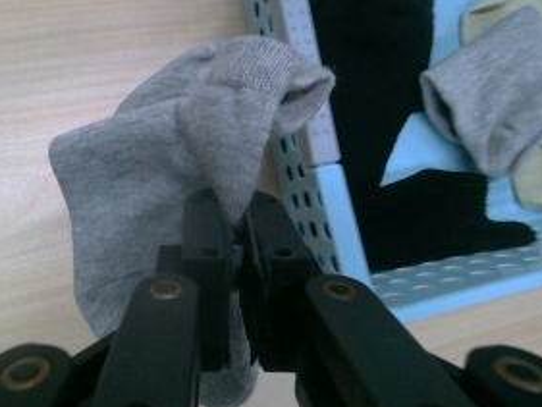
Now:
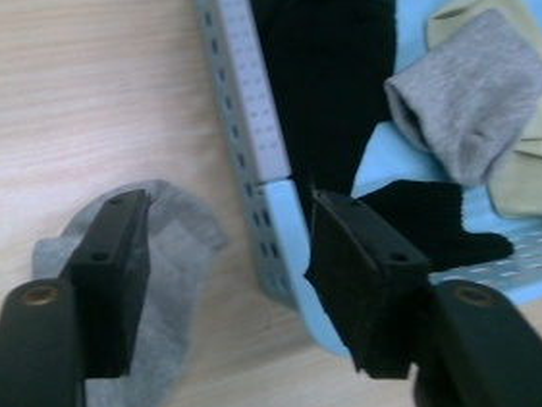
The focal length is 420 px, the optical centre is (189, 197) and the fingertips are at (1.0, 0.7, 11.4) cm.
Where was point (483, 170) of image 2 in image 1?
[509, 162]
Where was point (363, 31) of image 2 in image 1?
[401, 25]
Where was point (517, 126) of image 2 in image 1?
out of view
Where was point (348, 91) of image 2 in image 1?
[384, 82]
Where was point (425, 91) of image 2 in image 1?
[458, 85]
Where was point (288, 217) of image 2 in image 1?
[337, 199]
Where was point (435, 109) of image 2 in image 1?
[467, 103]
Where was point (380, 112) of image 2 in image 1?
[414, 104]
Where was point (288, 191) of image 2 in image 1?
[337, 175]
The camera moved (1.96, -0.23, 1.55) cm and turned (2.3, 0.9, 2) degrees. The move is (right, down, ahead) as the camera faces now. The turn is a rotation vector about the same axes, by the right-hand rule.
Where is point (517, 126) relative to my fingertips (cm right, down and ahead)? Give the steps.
In image 1: out of view, so can't triangulate
Depth ≈ 22.5 cm
Right of the camera ≈ 17.8 cm
Down from the camera ≈ -3.8 cm
From the fingertips = (right, down, depth) - fingertips = (17.8, -3.8, 22.5) - (1.0, 0.7, 11.4) = (16.8, -4.5, 11.1) cm
If I closed now, would that point be between the fingertips? no
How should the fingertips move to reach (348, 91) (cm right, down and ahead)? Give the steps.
In image 1: (384, 82)
Lens distortion: small
Corrected for the turn = (384, 82) rotated by (-2.3, -0.9, -2) degrees = (370, 94)
Shift in x = 370 - 348 = 22 px
Pixels from centre = 370 - 189 = 181 px
Depth = (focal length · move right - pixels from centre · move ahead) / shift = (420 · 1.96 - 181 · 1.55) / 22 = (823.2 - 280.55) / 22 = 542.65 / 22 = 24.7 cm
Right of the camera = (x - centre x) · depth / focal length = (348 - 189) · 24.7 / 420 = 9.4 cm
Down from the camera = (y - centre y) · depth / focal length = (91 - 197) · 24.7 / 420 = -6.2 cm
From the fingertips = (right, down, depth) - fingertips = (9.4, -6.2, 24.7) - (1.0, 0.7, 11.4) = (8.4, -6.9, 13.3) cm
If I closed now, would that point be between the fingertips? no
